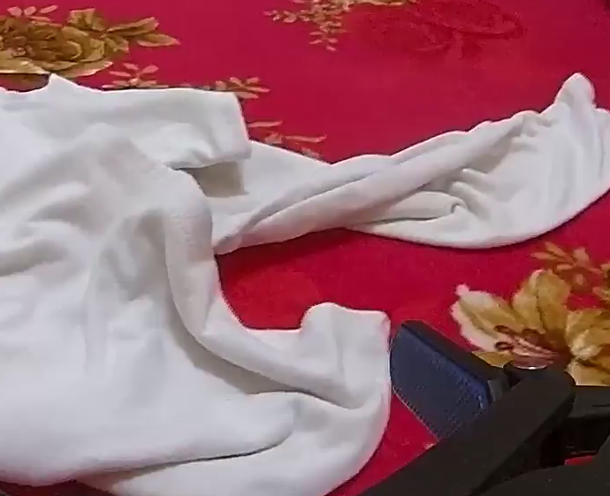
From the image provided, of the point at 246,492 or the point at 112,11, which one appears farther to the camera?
the point at 112,11

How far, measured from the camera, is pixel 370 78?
619 millimetres

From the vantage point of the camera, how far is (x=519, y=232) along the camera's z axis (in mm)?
440

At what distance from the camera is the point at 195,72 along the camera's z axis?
580 mm

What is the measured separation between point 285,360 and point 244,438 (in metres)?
0.042

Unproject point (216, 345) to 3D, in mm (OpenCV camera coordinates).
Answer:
(-41, 47, 313)

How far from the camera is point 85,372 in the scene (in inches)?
11.85

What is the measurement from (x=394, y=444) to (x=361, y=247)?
5.66 inches

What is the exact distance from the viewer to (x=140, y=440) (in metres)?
0.280

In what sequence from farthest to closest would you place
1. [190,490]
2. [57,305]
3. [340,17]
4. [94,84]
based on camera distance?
[340,17], [94,84], [57,305], [190,490]

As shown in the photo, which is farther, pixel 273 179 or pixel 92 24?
pixel 92 24

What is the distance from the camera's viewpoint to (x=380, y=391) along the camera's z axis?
316mm

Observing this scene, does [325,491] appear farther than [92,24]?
No

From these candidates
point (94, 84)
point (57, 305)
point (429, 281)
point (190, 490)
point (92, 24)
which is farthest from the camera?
point (92, 24)

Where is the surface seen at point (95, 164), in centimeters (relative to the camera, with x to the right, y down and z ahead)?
(-12.1, -4.8, 36.7)

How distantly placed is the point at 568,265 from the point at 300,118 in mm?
243

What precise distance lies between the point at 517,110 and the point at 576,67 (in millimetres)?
191

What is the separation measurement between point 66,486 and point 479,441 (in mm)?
238

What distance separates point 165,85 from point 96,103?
0.424 ft

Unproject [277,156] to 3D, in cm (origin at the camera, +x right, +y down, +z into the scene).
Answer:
(-1.8, -6.0, 43.5)

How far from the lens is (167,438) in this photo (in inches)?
11.16

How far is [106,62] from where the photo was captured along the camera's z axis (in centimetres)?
57.9

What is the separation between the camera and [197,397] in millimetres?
304
